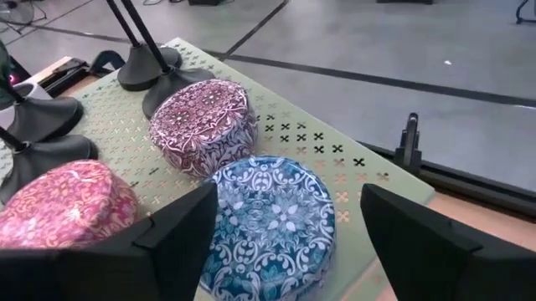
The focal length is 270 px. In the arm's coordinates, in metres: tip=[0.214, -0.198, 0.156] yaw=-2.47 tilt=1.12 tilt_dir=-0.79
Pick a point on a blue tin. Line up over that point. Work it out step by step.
Blue tin: at (268, 221)
Where the gripper would land: (293, 194)
Error right in the picture ≈ -0.010 m
Error up in the picture ≈ -0.011 m
Picture right, in the arm's axes = (cos(yaw), sin(yaw)) = (cos(-2.47), sin(-2.47)) = (-0.783, -0.622)
Picture up, in the arm's axes = (-sin(yaw), cos(yaw)) = (0.622, -0.783)
Move = error right * picture right + error up * picture up = -0.010 * (-0.783, -0.622) + (-0.011) * (0.622, -0.783) = (0.001, 0.015) m
Goal = tip + move = (0.214, -0.198) + (0.001, 0.015) = (0.215, -0.183) m
Length of the move = sqrt(0.001^2 + 0.015^2) = 0.015 m
Lined up before moving (within 0.02 m)? 0.015 < 0.02, so yes
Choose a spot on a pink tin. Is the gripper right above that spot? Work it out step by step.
Pink tin: at (63, 205)
Where the gripper would land: (293, 194)
Error right in the picture ≈ -0.110 m
Error up in the picture ≈ 0.007 m, after correcting for the viewing angle (in raw pixels, the point is below the landing spot)
Picture right, in the arm's axes = (cos(yaw), sin(yaw)) = (cos(-2.47), sin(-2.47)) = (-0.783, -0.622)
Picture up, in the arm's axes = (-sin(yaw), cos(yaw)) = (0.622, -0.783)
Move = error right * picture right + error up * picture up = -0.110 * (-0.783, -0.622) + 0.007 * (0.622, -0.783) = (0.090, 0.063) m
Goal = tip + move = (0.214, -0.198) + (0.090, 0.063) = (0.304, -0.135) m
Length of the move = sqrt(0.090^2 + 0.063^2) = 0.110 m
Lined up (within 0.02 m)? 0.110 >= 0.02, so no
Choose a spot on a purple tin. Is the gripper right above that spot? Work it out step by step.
Purple tin: at (202, 125)
Where the gripper would land: (293, 194)
Error right in the picture ≈ -0.047 m
Error up in the picture ≈ 0.049 m
Picture right, in the arm's axes = (cos(yaw), sin(yaw)) = (cos(-2.47), sin(-2.47)) = (-0.783, -0.622)
Picture up, in the arm's axes = (-sin(yaw), cos(yaw)) = (0.622, -0.783)
Move = error right * picture right + error up * picture up = -0.047 * (-0.783, -0.622) + 0.049 * (0.622, -0.783) = (0.067, -0.009) m
Goal = tip + move = (0.214, -0.198) + (0.067, -0.009) = (0.281, -0.207) m
Length of the move = sqrt(0.067^2 + (-0.009)^2) = 0.068 m
Lined up (within 0.02 m)? 0.068 >= 0.02, so no
